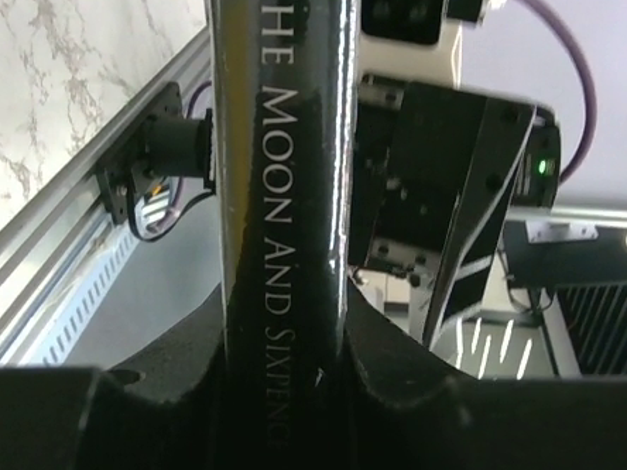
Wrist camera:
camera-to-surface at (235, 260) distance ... 0.079 m
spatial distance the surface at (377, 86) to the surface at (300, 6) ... 0.222 m
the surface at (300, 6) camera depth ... 0.064 m
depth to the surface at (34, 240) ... 0.400 m
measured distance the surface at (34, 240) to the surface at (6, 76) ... 0.120 m
